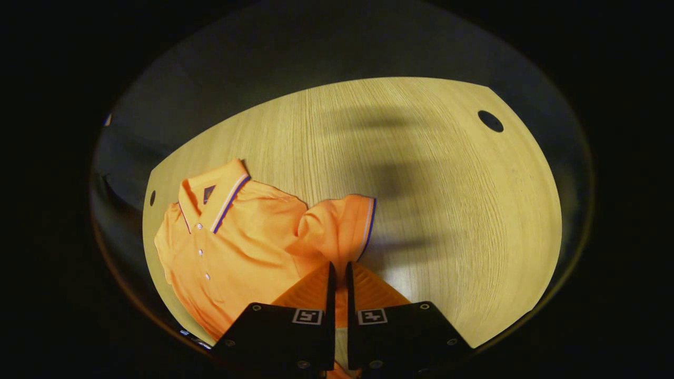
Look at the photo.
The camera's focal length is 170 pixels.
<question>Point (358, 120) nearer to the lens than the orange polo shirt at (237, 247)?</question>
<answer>nope</answer>
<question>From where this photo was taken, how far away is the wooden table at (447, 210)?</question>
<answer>0.151 meters</answer>
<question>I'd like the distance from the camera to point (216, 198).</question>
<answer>0.195 meters</answer>
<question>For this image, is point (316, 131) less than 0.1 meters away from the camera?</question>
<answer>nope</answer>
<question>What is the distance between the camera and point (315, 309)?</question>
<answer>0.065 meters</answer>
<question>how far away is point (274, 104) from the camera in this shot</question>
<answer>0.252 meters</answer>
